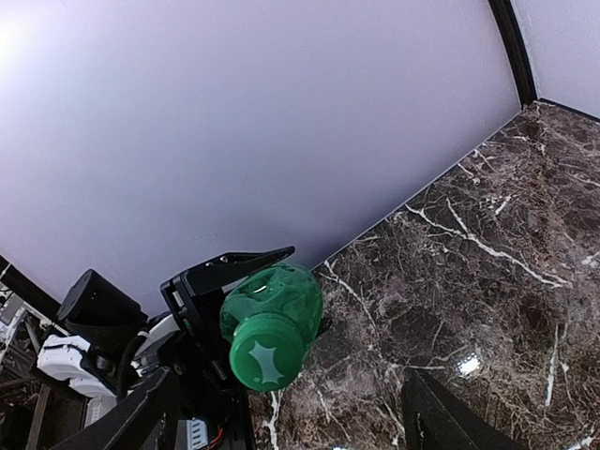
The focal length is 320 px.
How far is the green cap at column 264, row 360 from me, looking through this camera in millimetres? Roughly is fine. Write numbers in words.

one hundred seventeen millimetres

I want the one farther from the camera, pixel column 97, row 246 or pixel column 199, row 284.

pixel column 97, row 246

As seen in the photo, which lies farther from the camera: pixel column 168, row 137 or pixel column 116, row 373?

pixel column 168, row 137

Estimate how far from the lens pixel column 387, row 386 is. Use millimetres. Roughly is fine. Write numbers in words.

three hundred twenty-one millimetres

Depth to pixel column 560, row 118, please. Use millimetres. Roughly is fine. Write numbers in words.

three hundred ninety-two millimetres

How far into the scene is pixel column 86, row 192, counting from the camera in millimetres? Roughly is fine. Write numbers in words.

four hundred twenty-seven millimetres

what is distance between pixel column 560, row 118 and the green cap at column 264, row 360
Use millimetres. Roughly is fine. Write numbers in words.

five hundred ninety-one millimetres

